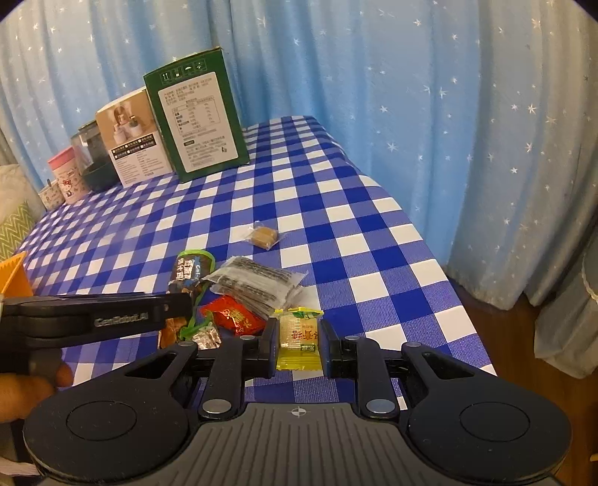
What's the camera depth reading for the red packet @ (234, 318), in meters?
The depth is 0.206 metres.

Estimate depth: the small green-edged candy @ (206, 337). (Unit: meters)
The depth is 0.193 metres.

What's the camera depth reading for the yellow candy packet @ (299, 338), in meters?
Maybe 0.132 metres.

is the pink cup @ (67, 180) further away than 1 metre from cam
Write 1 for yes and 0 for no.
0

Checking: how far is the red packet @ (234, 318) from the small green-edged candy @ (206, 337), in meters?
0.026 metres or so.

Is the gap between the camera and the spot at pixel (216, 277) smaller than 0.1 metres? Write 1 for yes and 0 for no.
0

